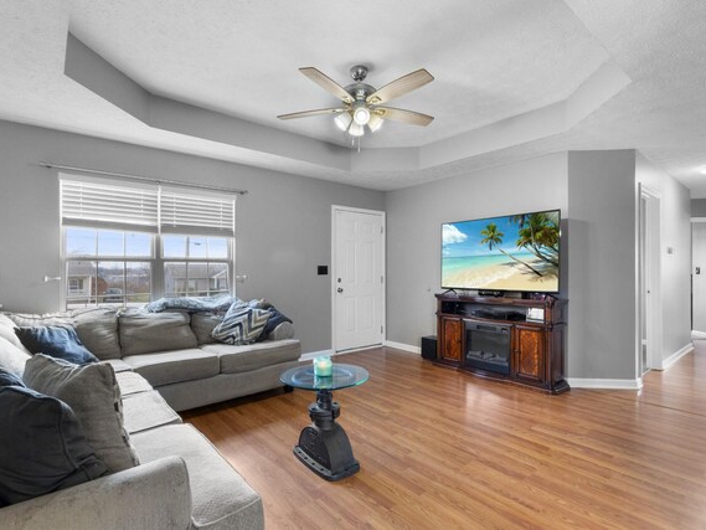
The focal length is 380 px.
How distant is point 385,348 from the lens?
5919 mm

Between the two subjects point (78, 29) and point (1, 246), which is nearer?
point (78, 29)

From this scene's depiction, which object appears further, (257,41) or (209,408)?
(209,408)

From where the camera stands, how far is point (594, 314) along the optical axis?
4001 mm

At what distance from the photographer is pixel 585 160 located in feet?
13.2

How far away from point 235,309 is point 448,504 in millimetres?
2730

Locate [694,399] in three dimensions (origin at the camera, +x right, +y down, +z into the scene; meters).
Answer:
(3.27, 1.29, 3.64)

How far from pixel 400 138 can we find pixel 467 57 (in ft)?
5.66

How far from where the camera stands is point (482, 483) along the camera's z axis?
2241 millimetres

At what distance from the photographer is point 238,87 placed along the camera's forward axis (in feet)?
10.6

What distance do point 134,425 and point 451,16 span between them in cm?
293

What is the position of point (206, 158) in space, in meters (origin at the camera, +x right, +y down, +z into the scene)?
(-1.67, -1.22, 4.31)

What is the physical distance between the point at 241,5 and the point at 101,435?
2.29 metres

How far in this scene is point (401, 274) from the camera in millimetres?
5853

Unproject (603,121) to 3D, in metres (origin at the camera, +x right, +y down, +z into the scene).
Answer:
(2.13, -1.22, 3.22)

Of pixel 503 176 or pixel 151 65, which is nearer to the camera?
pixel 151 65

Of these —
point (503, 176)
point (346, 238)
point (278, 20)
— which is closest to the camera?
point (278, 20)

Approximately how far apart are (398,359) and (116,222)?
12.3ft

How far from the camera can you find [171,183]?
4063mm

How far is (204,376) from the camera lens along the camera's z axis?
3.29 meters

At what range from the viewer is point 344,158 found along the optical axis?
15.8ft

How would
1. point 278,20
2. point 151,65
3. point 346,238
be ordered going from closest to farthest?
point 278,20, point 151,65, point 346,238

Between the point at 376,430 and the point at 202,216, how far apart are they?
9.74 feet
